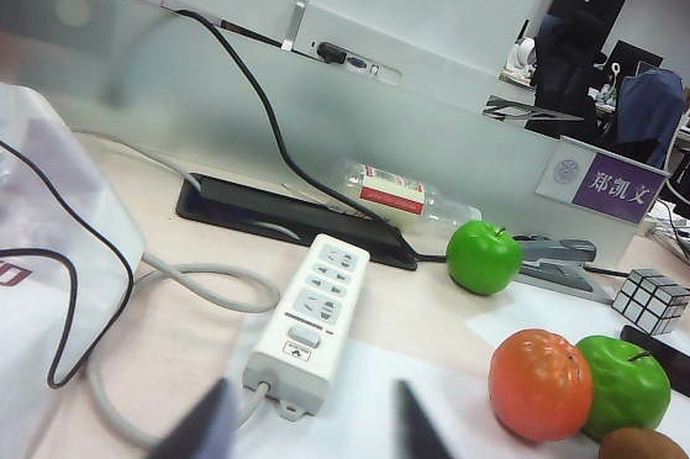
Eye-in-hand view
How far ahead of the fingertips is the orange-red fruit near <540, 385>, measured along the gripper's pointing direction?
0.208 m.
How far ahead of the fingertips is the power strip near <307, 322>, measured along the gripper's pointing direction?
0.232 m.
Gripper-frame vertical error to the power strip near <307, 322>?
Down by 0.215 m.
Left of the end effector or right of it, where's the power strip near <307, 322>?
Left.
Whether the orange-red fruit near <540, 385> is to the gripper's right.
Yes.
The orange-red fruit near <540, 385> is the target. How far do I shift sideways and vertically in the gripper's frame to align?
Right by 0.129 m, down by 0.249 m.
